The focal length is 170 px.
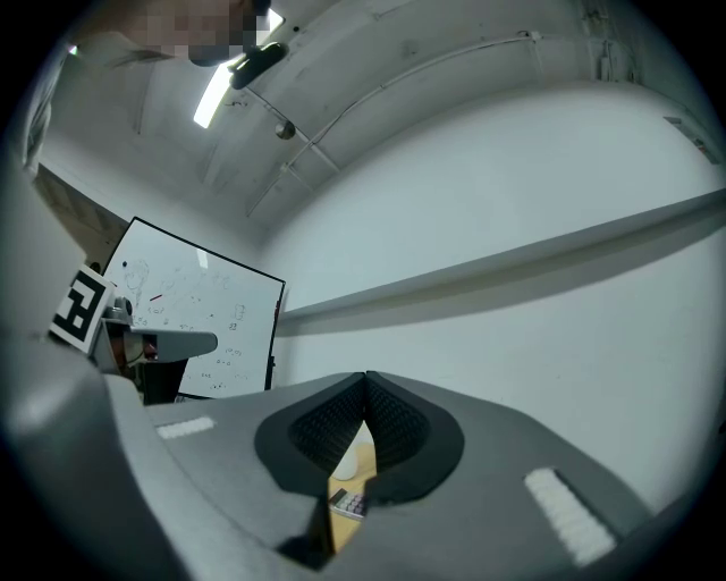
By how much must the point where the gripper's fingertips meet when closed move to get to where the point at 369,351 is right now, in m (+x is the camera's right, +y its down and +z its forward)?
(0.029, 0.274, 0.730)

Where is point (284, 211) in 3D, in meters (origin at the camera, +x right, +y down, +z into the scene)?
(-1.183, -1.102, 2.256)

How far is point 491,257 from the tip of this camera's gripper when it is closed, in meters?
0.628

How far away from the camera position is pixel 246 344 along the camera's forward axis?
2.996 ft

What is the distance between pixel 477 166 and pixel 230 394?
1.810m

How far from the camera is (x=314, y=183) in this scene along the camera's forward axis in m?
1.816

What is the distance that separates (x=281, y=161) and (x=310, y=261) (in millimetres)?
1579

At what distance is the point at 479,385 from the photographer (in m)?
0.504

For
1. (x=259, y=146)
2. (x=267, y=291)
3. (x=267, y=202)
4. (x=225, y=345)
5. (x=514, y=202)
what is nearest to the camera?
(x=514, y=202)

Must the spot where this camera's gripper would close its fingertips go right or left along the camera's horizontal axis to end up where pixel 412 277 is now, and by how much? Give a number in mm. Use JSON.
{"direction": "right", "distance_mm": 197}

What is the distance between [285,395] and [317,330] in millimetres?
1130

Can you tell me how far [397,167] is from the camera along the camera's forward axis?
1.040 m

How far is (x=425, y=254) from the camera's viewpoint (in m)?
0.667

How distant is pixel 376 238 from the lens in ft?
2.904

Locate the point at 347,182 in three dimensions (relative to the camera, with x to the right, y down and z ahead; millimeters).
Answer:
(-157, -954, 1415)

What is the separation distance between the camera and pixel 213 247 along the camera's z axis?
1876mm

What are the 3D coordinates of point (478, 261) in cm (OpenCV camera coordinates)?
(40.7, -9.1, 54.7)

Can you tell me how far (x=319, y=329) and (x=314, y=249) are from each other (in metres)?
0.600

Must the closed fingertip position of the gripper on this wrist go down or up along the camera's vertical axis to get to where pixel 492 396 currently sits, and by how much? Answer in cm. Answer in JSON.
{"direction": "down", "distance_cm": 33.5}

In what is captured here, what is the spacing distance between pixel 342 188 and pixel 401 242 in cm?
100.8

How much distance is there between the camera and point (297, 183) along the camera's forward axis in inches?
72.41

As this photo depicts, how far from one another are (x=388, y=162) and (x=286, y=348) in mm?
1682

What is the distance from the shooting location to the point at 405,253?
2.399ft

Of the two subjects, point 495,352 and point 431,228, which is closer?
point 495,352

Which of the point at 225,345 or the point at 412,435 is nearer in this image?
the point at 412,435

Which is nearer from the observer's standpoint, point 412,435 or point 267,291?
point 412,435

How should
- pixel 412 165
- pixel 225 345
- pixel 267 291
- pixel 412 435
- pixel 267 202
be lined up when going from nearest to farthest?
pixel 412 435
pixel 225 345
pixel 412 165
pixel 267 291
pixel 267 202
